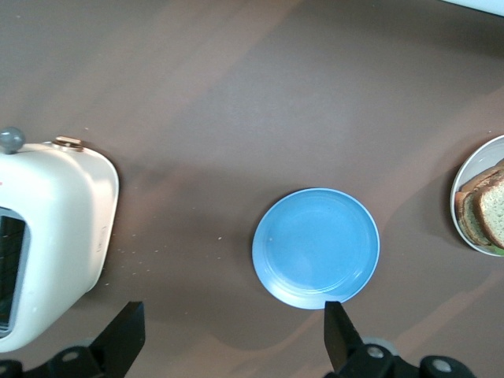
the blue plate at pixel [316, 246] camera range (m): 0.50
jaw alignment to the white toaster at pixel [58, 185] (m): left: 0.20, up: 0.06
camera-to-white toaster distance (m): 0.32
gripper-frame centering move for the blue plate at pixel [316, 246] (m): right: 0.11, down: 0.05
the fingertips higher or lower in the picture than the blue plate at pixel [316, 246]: lower
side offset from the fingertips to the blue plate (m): right: 0.11
